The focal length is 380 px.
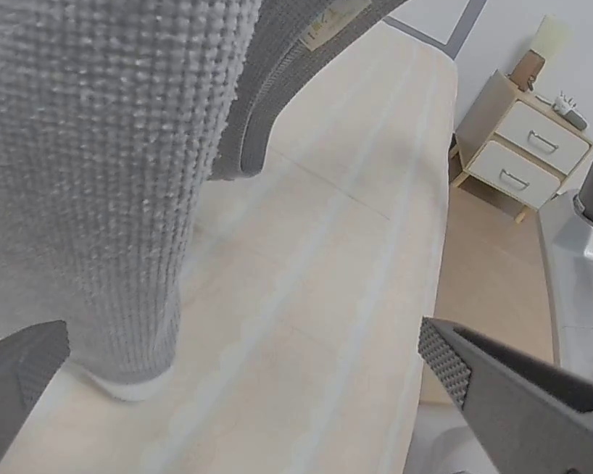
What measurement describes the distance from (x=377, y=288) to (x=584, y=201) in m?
0.287

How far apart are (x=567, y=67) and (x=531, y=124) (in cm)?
34.7

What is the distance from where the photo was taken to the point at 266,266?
1.109 ft

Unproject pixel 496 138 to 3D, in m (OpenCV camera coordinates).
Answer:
(0.755, -0.329, 1.298)

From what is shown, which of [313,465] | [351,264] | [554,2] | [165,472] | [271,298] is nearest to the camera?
[165,472]

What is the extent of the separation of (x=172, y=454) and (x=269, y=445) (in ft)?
0.206

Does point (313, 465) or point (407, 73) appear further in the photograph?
point (407, 73)

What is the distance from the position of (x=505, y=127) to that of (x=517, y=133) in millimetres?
55

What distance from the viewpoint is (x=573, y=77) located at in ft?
4.153

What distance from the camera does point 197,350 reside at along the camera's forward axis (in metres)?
0.264

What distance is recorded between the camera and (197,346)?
265 mm

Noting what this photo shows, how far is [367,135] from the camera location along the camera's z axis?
57.3cm

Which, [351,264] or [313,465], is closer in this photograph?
[313,465]

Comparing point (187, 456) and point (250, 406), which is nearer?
point (187, 456)

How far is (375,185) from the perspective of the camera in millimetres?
496

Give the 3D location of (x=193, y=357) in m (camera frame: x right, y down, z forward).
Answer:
(-0.069, 0.086, 0.259)

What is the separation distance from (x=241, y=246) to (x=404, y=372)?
0.598 ft

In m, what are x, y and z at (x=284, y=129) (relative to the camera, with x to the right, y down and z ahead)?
(-0.014, -0.141, 0.483)

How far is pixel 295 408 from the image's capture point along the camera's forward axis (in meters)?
0.268

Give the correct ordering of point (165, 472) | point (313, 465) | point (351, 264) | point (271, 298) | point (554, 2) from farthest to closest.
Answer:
point (554, 2) > point (351, 264) > point (271, 298) > point (313, 465) > point (165, 472)

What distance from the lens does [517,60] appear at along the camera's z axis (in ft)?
4.255

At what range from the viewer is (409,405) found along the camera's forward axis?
31.5cm

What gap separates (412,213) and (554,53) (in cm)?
127.0
